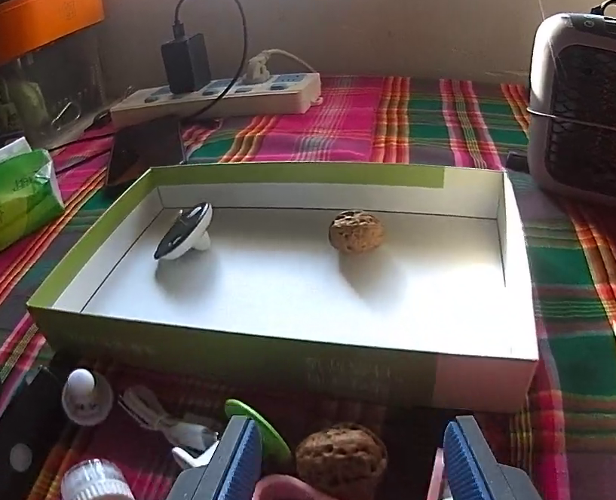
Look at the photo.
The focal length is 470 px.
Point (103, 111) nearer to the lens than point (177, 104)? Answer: No
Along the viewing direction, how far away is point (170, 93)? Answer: 52.9cm
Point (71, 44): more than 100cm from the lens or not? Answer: No
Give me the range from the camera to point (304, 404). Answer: 18.6cm
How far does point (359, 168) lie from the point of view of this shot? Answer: 28.0cm
